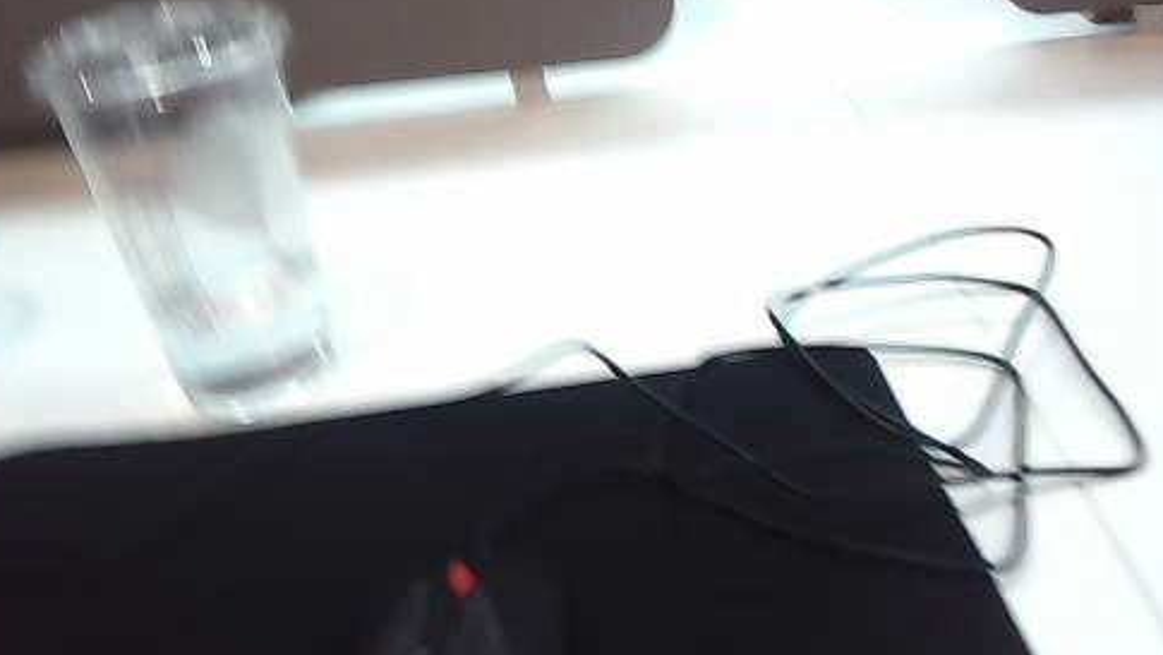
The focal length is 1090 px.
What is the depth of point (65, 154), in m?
0.760
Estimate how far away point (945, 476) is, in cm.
34.8
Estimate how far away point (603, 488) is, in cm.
36.2
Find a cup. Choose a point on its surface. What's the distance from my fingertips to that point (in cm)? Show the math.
Where the fingertips would meet: pixel (453, 634), depth ≈ 9.6 cm
Cup: pixel (166, 92), depth ≈ 37.3 cm
Forward = object depth - fingertip depth = 37.3 - 9.6 = 27.7 cm
Right of the fingertips ≈ -12.4 cm
Down from the fingertips ≈ -7.7 cm
Straight-line distance = sqrt(forward^2 + right^2 + down^2) = sqrt(27.7^2 + (-12.4)^2 + (-7.7)^2) = 31.3 cm
